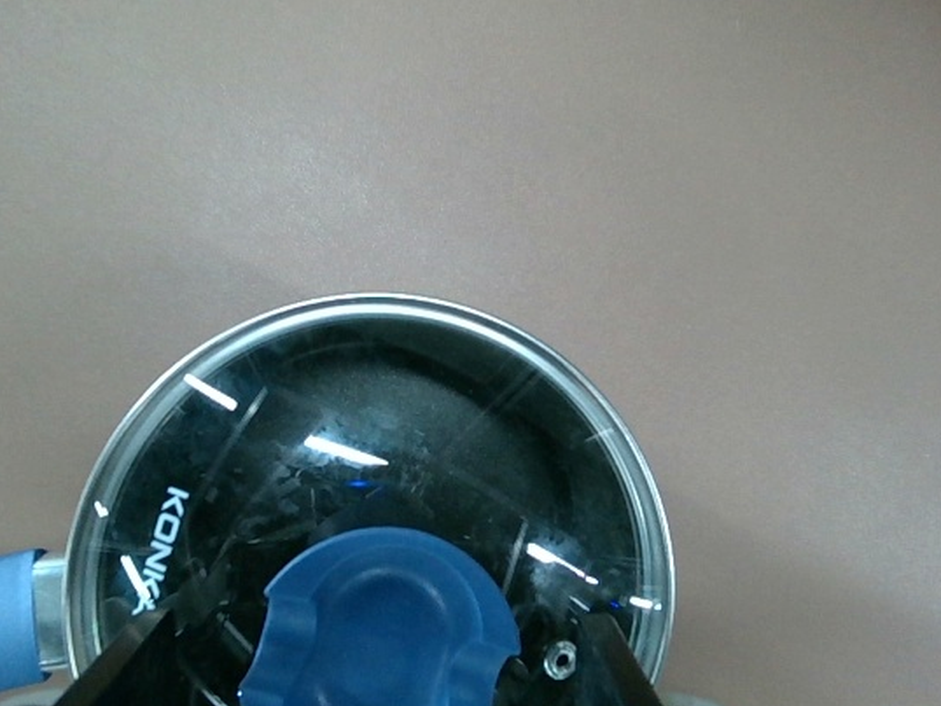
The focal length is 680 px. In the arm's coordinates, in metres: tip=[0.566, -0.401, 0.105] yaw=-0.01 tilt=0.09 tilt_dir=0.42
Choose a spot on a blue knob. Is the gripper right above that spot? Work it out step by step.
Blue knob: pixel (390, 633)
Where the gripper would land: (379, 625)
Error right in the picture ≈ 0.003 m
Error up in the picture ≈ 0.003 m
Picture right, in the arm's axes = (cos(yaw), sin(yaw)) = (cos(-0.01), sin(-0.01)) = (1.000, -0.010)
Picture up, in the arm's axes = (-sin(yaw), cos(yaw)) = (0.010, 1.000)
Move = error right · picture right + error up · picture up = 0.003 · (1.000, -0.010) + 0.003 · (0.010, 1.000) = (0.003, 0.003) m
New position = tip + move = (0.566, -0.401) + (0.003, 0.003) = (0.569, -0.398) m
Distance to move = √(0.003² + 0.003²) = 0.004 m
Lined up (within 0.02 m)? 0.004 < 0.02, so yes
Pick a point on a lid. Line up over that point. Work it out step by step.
Lid: pixel (336, 415)
Where the gripper would land: (379, 625)
Error right in the picture ≈ -0.010 m
Error up in the picture ≈ 0.047 m
Picture right, in the arm's axes = (cos(yaw), sin(yaw)) = (cos(-0.01), sin(-0.01)) = (1.000, -0.010)
Picture up, in the arm's axes = (-sin(yaw), cos(yaw)) = (0.010, 1.000)
Move = error right · picture right + error up · picture up = -0.010 · (1.000, -0.010) + 0.047 · (0.010, 1.000) = (-0.010, 0.047) m
New position = tip + move = (0.566, -0.401) + (-0.010, 0.047) = (0.556, -0.354) m
Distance to move = √((-0.010)² + 0.047²) = 0.048 m
Lined up already (within 0.02 m)? 0.048 ≥ 0.02, so no
